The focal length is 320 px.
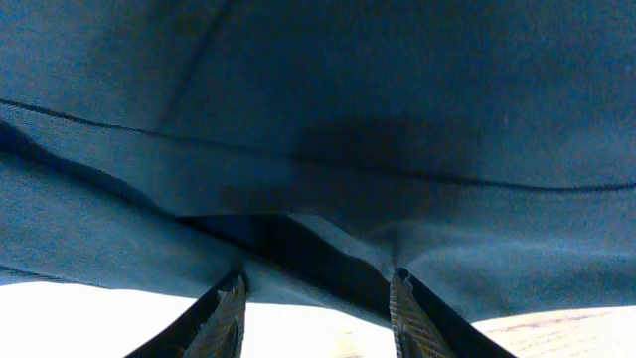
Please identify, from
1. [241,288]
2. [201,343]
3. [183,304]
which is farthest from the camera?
[183,304]

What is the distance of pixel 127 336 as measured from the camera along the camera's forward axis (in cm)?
12.6

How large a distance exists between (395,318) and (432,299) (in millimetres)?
23

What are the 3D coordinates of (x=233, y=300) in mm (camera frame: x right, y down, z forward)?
(-21, 31, 81)

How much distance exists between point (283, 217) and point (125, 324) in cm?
8.0

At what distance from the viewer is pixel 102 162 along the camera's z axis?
3.77 inches

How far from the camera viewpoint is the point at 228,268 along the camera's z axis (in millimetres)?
106

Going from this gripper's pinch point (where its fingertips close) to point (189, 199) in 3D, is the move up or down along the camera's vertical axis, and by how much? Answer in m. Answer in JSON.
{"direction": "up", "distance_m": 0.028}

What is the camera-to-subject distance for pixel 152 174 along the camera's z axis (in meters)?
0.097

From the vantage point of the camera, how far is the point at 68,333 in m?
0.126

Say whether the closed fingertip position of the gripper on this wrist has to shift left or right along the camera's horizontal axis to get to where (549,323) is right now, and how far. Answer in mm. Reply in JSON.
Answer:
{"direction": "right", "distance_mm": 98}

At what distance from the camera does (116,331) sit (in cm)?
12.5

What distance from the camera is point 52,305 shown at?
119 millimetres

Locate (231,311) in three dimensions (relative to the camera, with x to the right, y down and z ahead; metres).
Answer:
(-0.021, 0.033, 0.079)

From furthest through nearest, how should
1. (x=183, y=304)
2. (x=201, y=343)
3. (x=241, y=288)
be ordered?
(x=183, y=304) → (x=241, y=288) → (x=201, y=343)

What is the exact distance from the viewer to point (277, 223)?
10.2 cm

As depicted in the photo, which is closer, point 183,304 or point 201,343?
point 201,343

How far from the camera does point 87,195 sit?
0.321 feet

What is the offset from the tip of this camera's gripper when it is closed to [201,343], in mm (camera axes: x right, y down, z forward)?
(-22, -3, -34)

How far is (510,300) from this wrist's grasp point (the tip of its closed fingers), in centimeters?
7.9

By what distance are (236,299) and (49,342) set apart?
10.0 cm

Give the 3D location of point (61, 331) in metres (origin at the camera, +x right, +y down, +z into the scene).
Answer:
(-0.099, 0.060, 0.125)

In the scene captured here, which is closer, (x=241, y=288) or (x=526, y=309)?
(x=241, y=288)

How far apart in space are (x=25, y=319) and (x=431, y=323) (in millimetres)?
146

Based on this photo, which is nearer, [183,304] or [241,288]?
[241,288]
